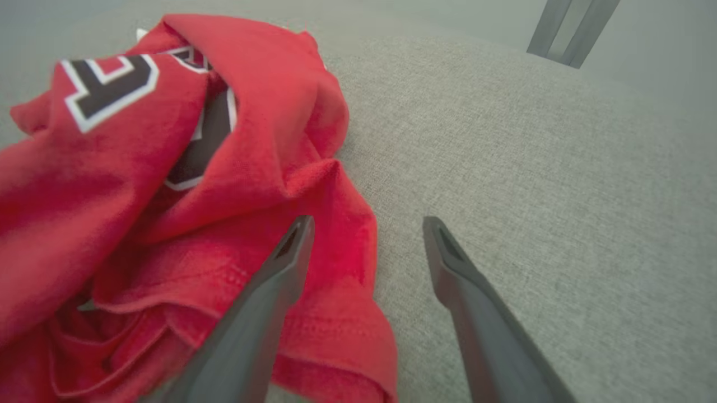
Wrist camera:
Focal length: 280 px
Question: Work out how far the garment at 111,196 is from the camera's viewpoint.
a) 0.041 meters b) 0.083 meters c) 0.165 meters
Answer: b)

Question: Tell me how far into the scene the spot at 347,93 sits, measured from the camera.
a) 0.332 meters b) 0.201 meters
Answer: b)

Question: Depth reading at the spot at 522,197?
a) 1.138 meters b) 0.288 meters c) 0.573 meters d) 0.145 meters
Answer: d)

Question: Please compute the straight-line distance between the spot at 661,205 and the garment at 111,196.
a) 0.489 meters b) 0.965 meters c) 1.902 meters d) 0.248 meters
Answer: d)

